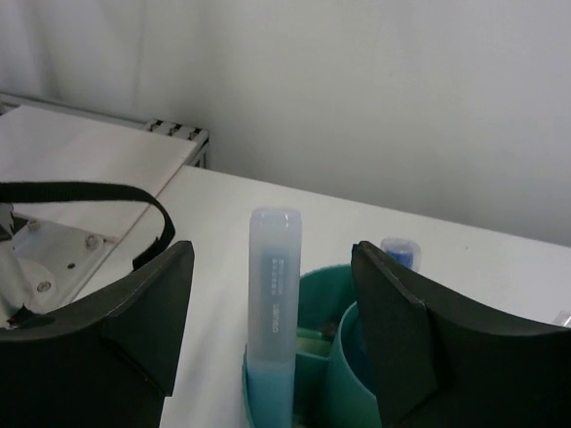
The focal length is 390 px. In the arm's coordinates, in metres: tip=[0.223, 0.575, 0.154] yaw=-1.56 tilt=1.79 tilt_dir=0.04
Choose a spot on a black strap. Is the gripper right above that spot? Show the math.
Black strap: at (55, 191)
Going straight down, the gripper lands at: (261, 330)
Error right in the picture ≈ -0.128 m
Error up in the picture ≈ 0.081 m
Picture right, in the arm's axes = (cos(yaw), sin(yaw)) = (cos(-1.56), sin(-1.56)) = (0.011, -1.000)
Picture up, in the arm's axes = (-sin(yaw), cos(yaw)) = (1.000, 0.011)
Move = error right × picture right + error up × picture up = -0.128 × (0.011, -1.000) + 0.081 × (1.000, 0.011) = (0.080, 0.129) m
Target = tip + move = (0.223, 0.575) + (0.080, 0.129) = (0.303, 0.704) m
Distance to move = √(0.080² + 0.129²) = 0.152 m
Lined up (within 0.02 m)? 0.152 ≥ 0.02, so no
